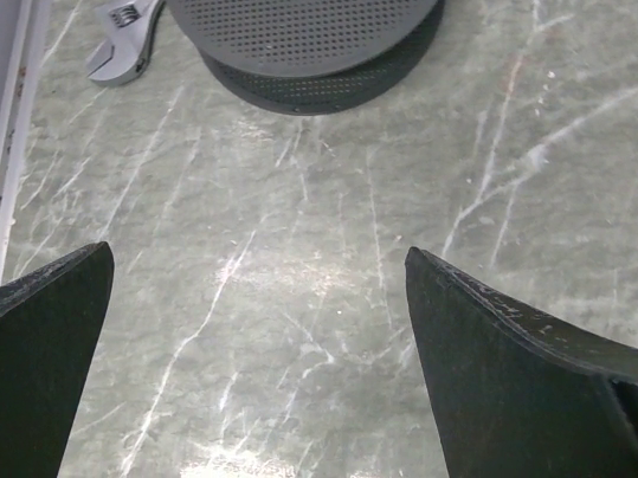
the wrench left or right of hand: left
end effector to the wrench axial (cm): 29
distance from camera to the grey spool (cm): 32
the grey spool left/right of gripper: right
